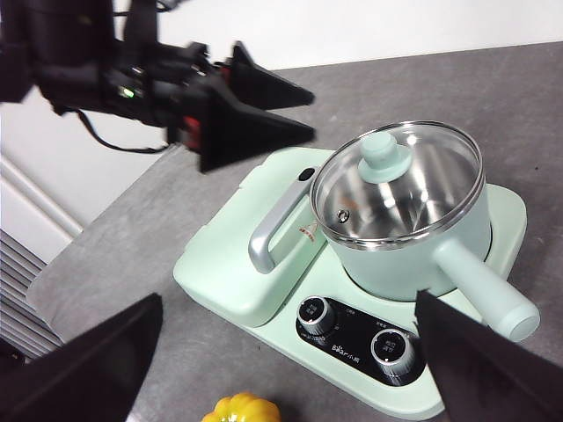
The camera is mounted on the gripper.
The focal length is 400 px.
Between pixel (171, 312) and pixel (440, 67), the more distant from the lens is pixel (440, 67).
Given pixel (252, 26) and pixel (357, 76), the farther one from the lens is pixel (252, 26).
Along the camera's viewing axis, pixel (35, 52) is 27.5 centimeters out.
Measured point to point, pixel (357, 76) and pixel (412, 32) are 13.1 centimeters apart.
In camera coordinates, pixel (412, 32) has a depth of 76.8 centimeters.
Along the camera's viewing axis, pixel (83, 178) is 143.3 centimeters out.
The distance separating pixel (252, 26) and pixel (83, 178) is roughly 84.8 centimeters.
